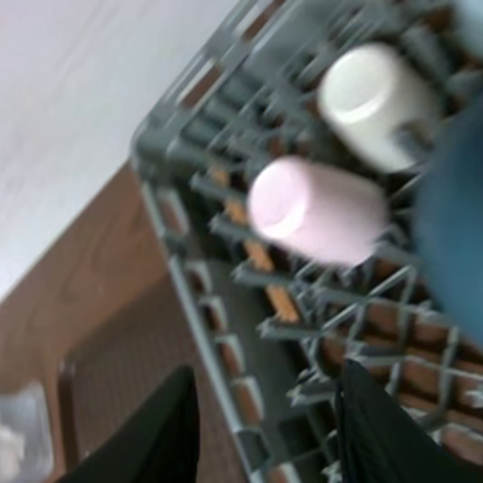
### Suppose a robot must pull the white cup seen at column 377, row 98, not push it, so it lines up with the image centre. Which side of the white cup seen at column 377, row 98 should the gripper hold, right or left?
left

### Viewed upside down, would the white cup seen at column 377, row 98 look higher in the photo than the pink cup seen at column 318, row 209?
no

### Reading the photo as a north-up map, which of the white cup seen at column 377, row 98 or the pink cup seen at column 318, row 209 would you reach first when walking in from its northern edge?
the white cup

